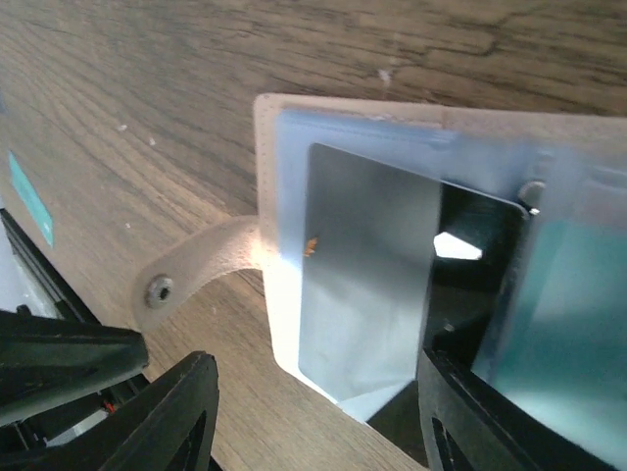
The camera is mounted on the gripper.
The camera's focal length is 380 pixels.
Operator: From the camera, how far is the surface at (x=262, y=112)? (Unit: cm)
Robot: about 11.4 cm
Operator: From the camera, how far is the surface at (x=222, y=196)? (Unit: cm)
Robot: about 14.7 cm
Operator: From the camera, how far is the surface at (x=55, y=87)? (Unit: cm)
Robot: about 22.6 cm
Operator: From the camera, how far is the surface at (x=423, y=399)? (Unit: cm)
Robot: about 9.9 cm
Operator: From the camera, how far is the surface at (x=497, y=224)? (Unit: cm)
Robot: about 7.5 cm
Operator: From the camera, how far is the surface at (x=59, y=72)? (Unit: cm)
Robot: about 21.4 cm
